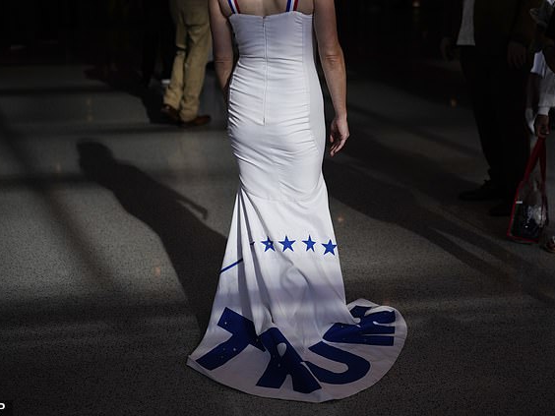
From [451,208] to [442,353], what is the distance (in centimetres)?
161

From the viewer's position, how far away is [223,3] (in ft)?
8.60

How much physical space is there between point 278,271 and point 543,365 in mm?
961

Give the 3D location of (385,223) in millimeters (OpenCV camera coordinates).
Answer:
(553, 81, 4168)

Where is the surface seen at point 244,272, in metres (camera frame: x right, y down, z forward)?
(-0.12, 0.23, 2.93)

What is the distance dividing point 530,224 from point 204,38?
316 cm

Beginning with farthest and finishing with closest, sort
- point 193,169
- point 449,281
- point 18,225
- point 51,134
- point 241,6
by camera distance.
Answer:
point 51,134
point 193,169
point 18,225
point 449,281
point 241,6

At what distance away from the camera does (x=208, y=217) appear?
4284 millimetres

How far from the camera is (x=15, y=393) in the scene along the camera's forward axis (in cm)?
264

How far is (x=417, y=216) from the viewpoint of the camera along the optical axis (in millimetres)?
4241

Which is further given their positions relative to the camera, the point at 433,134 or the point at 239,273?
the point at 433,134

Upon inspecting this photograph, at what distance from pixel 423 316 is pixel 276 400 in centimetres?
82

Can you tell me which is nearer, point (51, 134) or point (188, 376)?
point (188, 376)

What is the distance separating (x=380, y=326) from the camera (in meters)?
3.03

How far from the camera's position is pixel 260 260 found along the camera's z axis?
2.86 m

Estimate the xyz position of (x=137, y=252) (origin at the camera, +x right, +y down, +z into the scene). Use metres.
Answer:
(-0.66, 0.21, 3.85)

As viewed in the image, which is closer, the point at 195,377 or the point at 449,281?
the point at 195,377

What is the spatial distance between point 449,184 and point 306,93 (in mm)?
2216

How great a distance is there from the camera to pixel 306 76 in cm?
272

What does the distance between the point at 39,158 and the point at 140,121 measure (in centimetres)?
120

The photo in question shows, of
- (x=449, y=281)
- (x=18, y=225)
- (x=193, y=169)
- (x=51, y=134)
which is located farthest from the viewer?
(x=51, y=134)

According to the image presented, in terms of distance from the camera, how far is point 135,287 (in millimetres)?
3452

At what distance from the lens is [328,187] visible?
4771 millimetres
